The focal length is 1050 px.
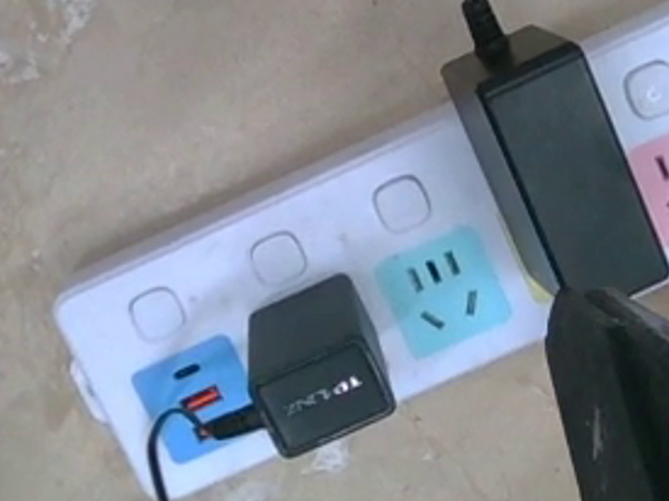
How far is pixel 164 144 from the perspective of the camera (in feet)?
1.141

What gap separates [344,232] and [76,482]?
0.138 m

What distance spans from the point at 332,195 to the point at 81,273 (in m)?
0.085

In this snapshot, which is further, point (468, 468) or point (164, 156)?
point (468, 468)

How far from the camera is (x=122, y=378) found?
0.335 meters

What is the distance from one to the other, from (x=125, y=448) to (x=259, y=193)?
9.2cm

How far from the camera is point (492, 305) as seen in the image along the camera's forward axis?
0.334 metres

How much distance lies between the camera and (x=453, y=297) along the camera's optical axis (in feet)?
1.092

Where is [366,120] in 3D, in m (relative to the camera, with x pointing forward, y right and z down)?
(0.348, 0.010, -0.044)

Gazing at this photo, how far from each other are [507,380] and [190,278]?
0.392 feet

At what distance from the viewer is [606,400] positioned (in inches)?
4.99

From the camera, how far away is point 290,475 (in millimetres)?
379

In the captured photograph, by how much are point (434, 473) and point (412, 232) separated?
0.100 m

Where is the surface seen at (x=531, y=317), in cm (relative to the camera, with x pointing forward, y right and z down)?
(33.5, 6.2, 2.0)

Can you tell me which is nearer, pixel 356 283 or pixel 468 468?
pixel 356 283

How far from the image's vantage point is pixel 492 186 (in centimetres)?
31.2

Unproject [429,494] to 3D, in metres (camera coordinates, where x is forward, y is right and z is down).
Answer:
(0.383, 0.033, 0.086)

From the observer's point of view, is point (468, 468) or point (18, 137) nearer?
point (18, 137)

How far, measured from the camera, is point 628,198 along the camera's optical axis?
27.9 centimetres

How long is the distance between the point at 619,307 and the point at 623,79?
20.2 centimetres

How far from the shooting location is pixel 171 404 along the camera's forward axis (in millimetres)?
336
